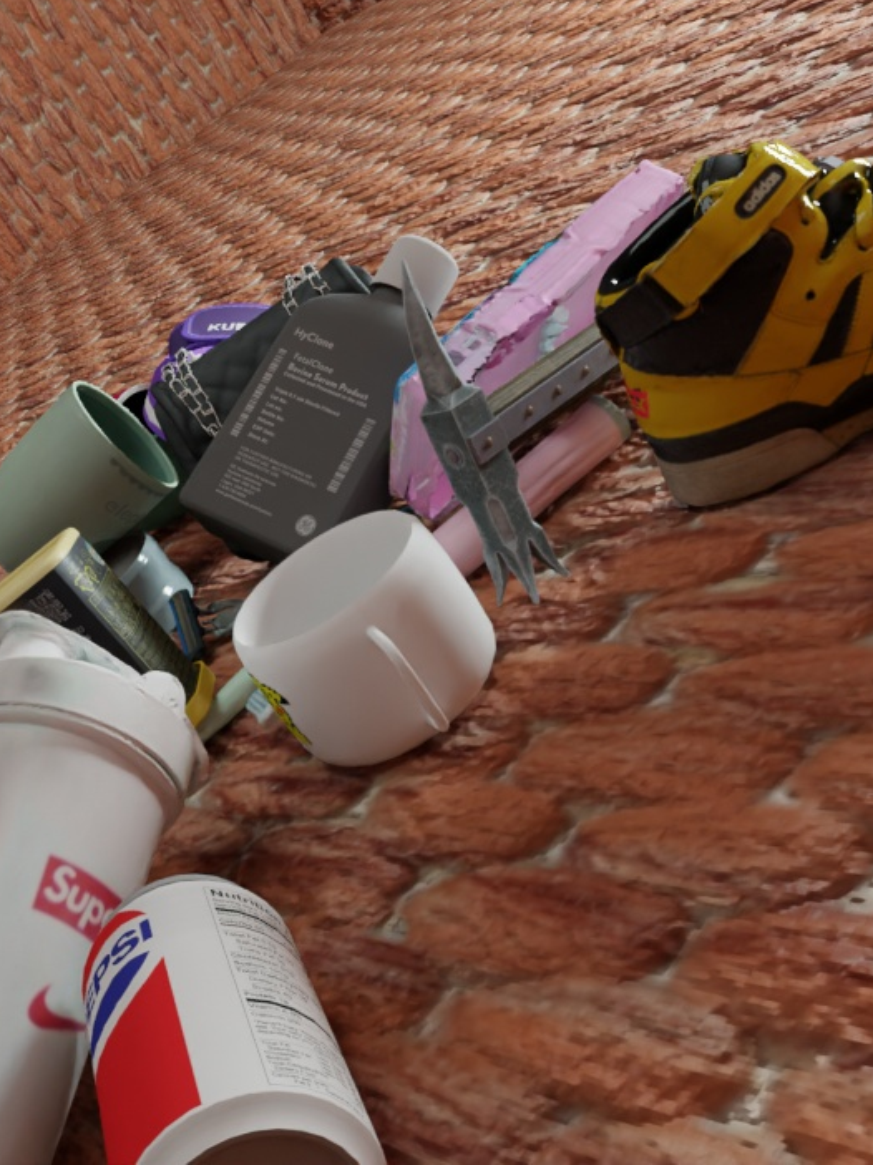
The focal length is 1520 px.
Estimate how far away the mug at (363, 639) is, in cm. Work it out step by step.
Opposite edges: (301, 546), (439, 735)
Real span ≈ 9.4 cm
Apparent span = √((439 - 301)² + (735 - 546)²) = 234 px
Depth = focal length · real span / apparent span = 1520 · 9.4 / 234 = 61.1 cm
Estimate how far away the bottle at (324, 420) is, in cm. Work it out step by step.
Opposite edges: (177, 454), (453, 258)
Real span ≈ 16.6 cm
Apparent span = √((453 - 177)² + (454 - 258)²) = 339 px
Depth = focal length · real span / apparent span = 1520 · 16.6 / 339 = 74.4 cm
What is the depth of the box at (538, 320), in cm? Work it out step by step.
Opposite edges: (651, 161), (393, 497)
Real span ≈ 20.9 cm
Apparent span = √((651 - 393)² + (497 - 161)²) = 424 px
Depth = focal length · real span / apparent span = 1520 · 20.9 / 424 = 74.9 cm
